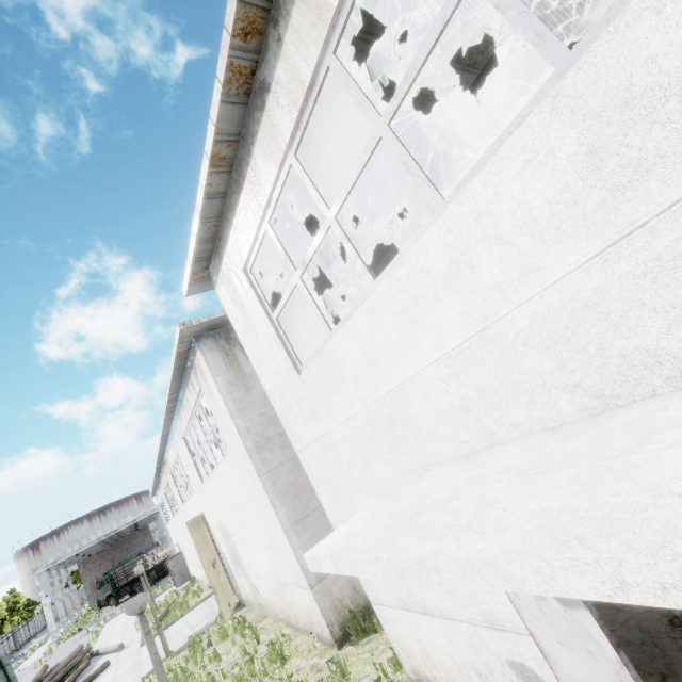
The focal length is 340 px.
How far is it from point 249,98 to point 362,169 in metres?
2.19

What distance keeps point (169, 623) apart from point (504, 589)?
894 inches

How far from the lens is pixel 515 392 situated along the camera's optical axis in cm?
273

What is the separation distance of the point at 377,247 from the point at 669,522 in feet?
31.2

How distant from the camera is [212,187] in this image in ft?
17.1

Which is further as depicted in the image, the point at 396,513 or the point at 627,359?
the point at 396,513

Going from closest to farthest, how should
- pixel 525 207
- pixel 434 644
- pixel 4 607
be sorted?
pixel 525 207 → pixel 434 644 → pixel 4 607

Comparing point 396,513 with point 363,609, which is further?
point 363,609

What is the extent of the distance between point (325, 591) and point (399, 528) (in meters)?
6.85

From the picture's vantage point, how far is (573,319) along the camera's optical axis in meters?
2.29

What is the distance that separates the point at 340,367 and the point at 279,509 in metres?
5.30

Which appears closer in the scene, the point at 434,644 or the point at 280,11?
the point at 280,11

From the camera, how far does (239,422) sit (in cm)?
856

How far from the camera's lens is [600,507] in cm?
133

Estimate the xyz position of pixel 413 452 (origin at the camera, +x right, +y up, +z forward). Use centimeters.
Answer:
(82, -125, 382)

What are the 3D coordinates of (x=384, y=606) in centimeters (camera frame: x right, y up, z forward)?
(66, -409, 525)

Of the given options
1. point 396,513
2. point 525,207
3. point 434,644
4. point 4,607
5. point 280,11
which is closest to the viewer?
point 525,207

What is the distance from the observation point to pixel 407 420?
3756mm

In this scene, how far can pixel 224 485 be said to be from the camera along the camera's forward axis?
1095cm

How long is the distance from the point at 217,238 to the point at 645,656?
26.8ft

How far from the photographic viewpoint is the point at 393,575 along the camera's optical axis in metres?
2.03

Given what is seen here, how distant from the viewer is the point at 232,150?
4.89m

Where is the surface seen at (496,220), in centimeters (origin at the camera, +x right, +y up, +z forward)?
(113, 88, 249)
